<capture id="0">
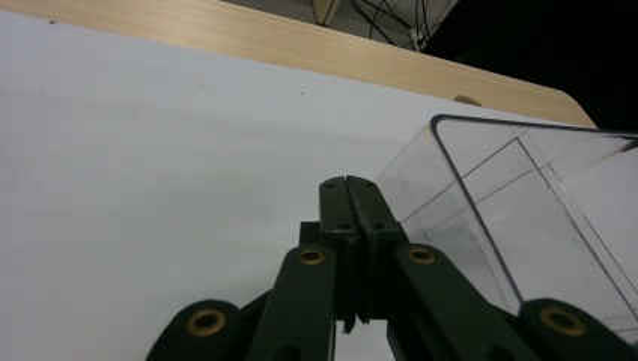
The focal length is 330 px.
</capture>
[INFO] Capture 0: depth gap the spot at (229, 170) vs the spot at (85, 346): 6.0 cm.
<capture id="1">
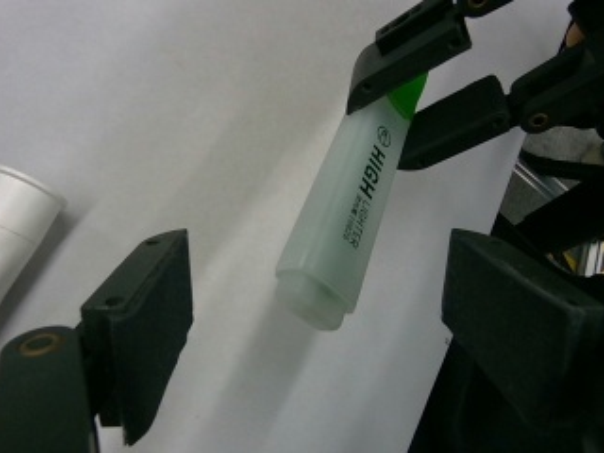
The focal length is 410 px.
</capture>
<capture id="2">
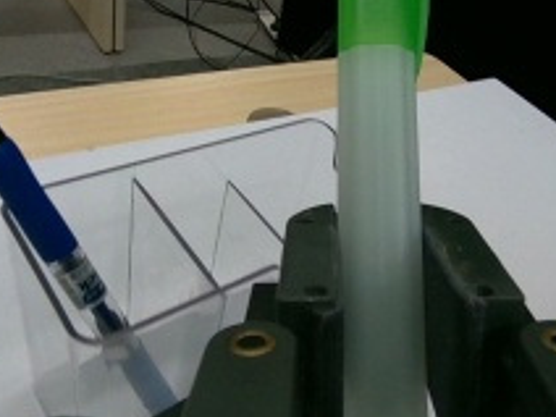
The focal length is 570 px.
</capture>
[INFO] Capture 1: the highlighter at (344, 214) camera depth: 11.5 cm.
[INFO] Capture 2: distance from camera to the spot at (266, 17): 205.5 cm.
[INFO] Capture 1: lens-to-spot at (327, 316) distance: 11.4 cm.
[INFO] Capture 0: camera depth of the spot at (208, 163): 17.0 cm.
